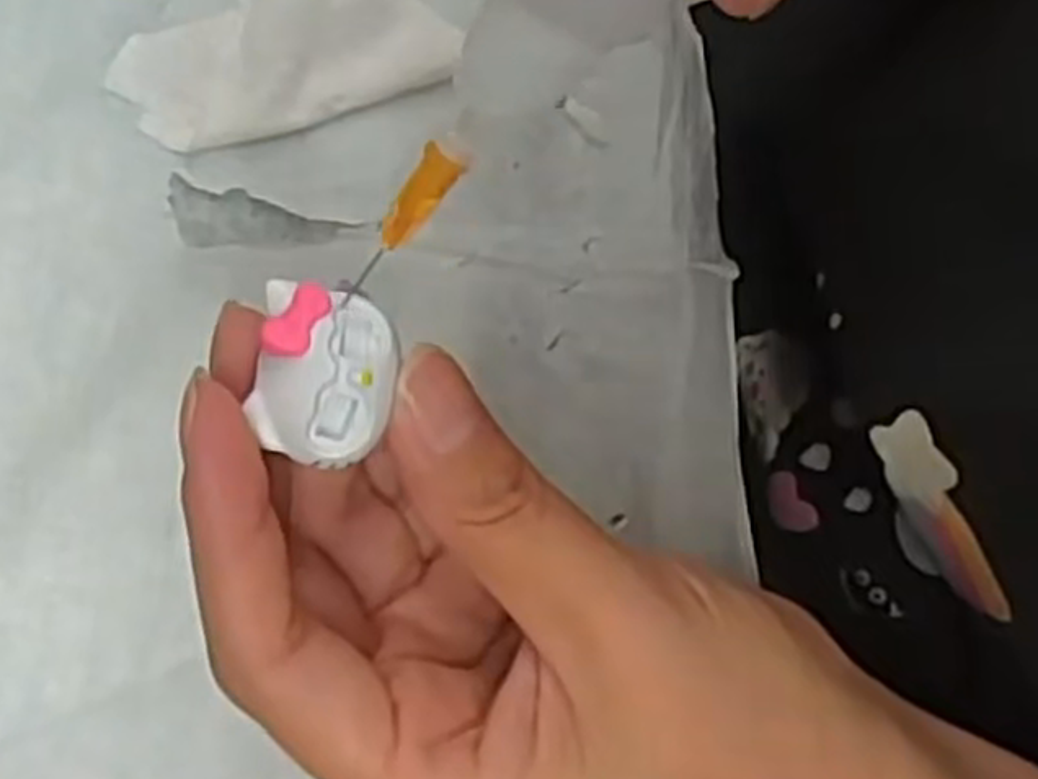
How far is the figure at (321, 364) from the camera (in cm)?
17.3
